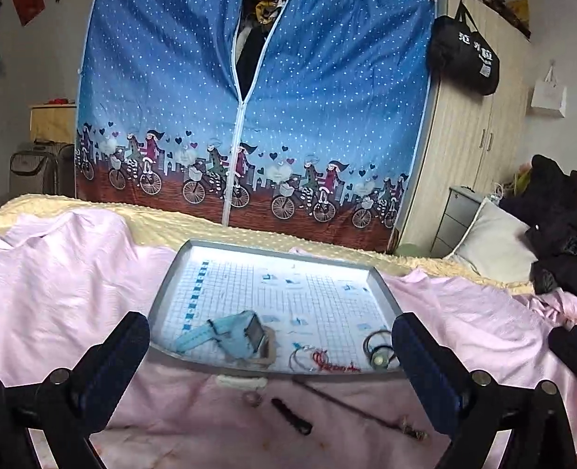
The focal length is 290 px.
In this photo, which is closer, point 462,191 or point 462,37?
point 462,37

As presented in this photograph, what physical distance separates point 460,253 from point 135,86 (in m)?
1.356

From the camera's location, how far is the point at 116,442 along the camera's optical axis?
150 mm

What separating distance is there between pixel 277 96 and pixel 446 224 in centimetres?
98.7

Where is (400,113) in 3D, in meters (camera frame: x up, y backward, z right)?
(0.495, -1.056, 0.470)

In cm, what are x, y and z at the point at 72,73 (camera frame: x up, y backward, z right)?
(134.2, -160.3, -175.4)

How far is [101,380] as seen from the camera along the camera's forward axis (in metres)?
0.060

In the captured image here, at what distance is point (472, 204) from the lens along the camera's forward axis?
3.622 ft

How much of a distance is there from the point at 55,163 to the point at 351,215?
1366mm

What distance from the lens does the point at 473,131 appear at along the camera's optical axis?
115.2cm

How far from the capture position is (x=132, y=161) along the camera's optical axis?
40.67 inches

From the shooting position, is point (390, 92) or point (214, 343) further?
point (390, 92)

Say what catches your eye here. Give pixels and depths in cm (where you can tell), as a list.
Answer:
- small ring (252,398)
- pink blanket (8,314)
- short black cylinder (291,416): 25.9 cm
- light blue watch (229,335): 28.1 cm
- wooden closet (474,140): 117.1 cm
- long hairpin (361,408): 27.6 cm

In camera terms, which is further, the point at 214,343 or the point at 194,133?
the point at 194,133

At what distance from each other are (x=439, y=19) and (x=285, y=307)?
1328 millimetres

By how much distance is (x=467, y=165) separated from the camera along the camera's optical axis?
1.222 meters

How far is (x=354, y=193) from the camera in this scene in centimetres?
116.8

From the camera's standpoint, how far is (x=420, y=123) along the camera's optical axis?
1.116 metres
